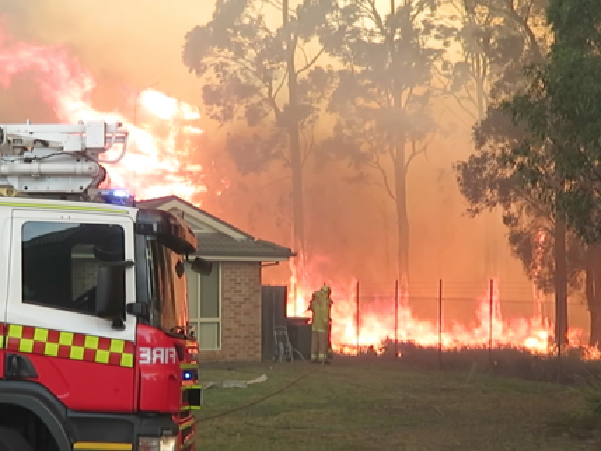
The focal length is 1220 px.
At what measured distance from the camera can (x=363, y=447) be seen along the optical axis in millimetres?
15391

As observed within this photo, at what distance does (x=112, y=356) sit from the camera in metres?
8.92

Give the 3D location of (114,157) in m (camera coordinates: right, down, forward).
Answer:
(-1.60, -0.58, 10.45)

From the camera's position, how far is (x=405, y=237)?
55.3m

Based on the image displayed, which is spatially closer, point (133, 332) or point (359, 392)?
point (133, 332)

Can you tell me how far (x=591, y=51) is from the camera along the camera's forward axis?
1760cm

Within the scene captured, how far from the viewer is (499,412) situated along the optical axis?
19935mm

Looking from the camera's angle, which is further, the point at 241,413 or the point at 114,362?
the point at 241,413

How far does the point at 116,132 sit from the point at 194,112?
4636cm

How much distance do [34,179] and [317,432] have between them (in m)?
8.33

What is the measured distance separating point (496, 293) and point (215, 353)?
31.0m

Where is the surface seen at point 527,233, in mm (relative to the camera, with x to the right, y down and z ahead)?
(8351, 284, 45275)

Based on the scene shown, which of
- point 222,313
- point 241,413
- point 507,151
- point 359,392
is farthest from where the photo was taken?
point 507,151

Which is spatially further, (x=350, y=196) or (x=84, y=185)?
(x=350, y=196)

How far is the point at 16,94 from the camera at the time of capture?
149 feet

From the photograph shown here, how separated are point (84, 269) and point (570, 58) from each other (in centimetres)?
956

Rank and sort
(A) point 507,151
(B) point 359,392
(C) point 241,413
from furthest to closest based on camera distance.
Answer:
(A) point 507,151
(B) point 359,392
(C) point 241,413

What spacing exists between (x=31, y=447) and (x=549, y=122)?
35.6 ft

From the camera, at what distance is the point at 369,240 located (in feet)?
206

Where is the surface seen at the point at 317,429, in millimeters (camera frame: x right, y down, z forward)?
(236, 2872, 17234)

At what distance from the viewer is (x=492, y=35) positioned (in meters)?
42.5

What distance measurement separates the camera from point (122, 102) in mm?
49179

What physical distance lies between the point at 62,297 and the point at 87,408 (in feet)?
2.74
